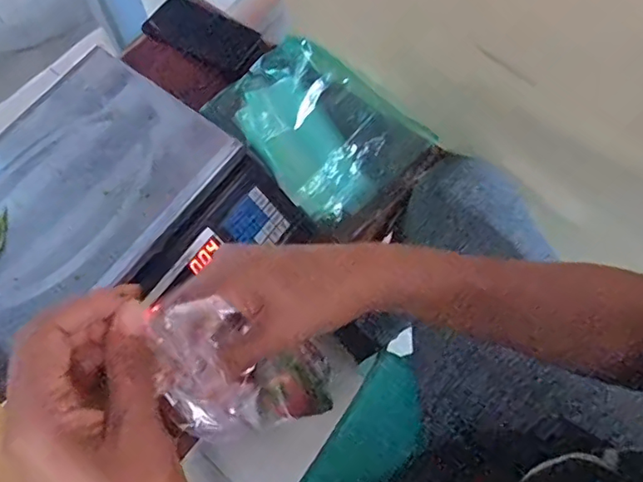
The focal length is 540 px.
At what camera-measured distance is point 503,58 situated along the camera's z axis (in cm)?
48.0

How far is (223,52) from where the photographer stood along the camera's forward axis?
2.503 feet

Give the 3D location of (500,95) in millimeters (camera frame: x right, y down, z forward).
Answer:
(170, -140, 527)

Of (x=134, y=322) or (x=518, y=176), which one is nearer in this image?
(x=134, y=322)

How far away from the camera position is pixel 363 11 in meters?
0.551

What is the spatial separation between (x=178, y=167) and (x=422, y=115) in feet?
0.944

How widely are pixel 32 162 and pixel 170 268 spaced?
0.610 feet

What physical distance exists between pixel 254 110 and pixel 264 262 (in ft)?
1.352

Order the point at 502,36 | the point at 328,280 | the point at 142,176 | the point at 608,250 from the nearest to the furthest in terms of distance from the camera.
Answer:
the point at 328,280
the point at 502,36
the point at 142,176
the point at 608,250

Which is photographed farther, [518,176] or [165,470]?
[518,176]

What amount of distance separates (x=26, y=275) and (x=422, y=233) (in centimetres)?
41.8

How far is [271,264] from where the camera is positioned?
1.021ft

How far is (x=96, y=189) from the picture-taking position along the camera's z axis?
0.535m

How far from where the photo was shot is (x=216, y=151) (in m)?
0.544

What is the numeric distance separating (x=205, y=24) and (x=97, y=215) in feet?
1.225

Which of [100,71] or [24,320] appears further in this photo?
[100,71]

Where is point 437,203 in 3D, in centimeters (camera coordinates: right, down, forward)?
(12.6, -4.3, 61.0)

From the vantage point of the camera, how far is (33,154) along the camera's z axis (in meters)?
0.540

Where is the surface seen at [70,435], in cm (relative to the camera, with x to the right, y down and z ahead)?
(-10.4, 8.0, 22.2)

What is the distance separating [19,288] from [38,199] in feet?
0.305

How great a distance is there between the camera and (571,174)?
560 millimetres

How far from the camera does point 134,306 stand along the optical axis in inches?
10.13

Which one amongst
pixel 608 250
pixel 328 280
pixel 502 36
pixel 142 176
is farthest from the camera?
pixel 608 250
